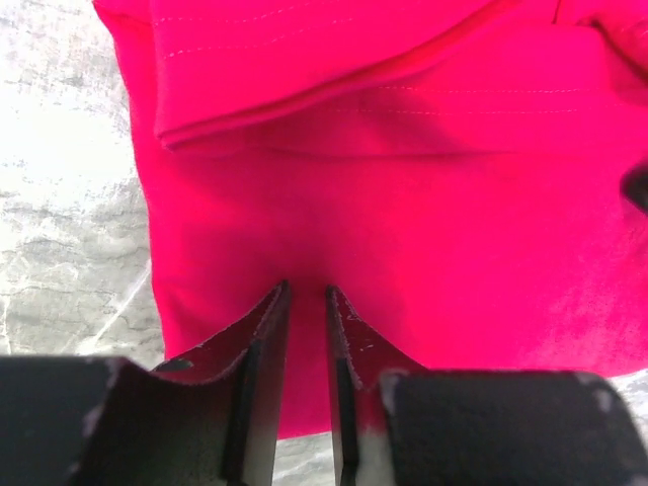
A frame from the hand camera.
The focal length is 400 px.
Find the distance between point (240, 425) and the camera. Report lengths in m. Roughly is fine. Around 0.06 metres.
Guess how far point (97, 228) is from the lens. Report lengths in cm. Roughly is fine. It's 13 centimetres away.
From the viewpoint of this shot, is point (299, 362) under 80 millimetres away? No.
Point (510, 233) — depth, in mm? 160 millimetres or so.
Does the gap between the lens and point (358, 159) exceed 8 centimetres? Yes.
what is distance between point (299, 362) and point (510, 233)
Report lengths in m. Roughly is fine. They're about 0.10 metres apart.
